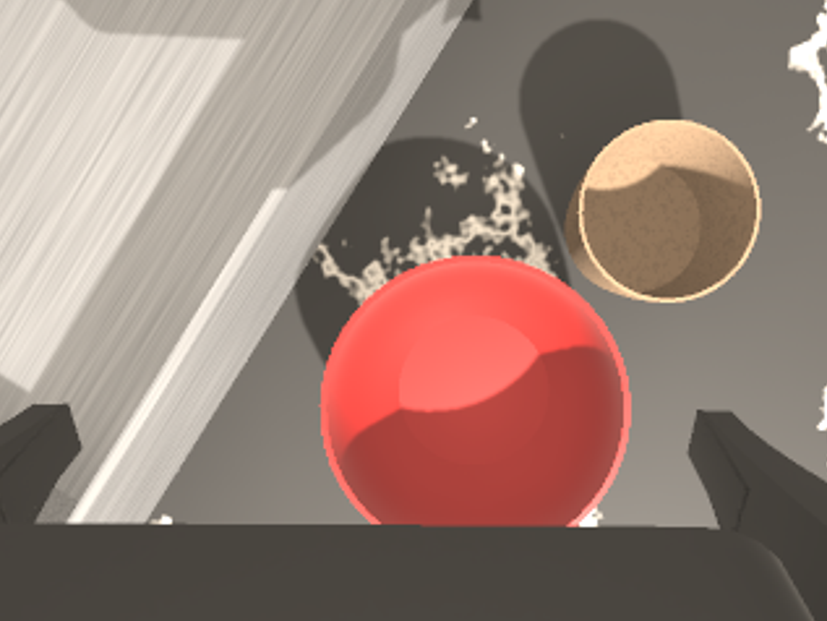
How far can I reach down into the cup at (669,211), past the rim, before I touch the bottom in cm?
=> 4.0
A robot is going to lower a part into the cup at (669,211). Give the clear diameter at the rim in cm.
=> 5.1
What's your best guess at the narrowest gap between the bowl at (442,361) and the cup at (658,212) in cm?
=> 0.9
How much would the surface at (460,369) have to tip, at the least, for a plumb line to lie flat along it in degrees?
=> 90
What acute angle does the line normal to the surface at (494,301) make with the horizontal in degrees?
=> 39
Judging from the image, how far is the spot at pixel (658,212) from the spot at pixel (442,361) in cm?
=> 9.3
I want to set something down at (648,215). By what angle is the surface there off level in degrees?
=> 0
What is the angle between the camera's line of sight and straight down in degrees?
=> 5
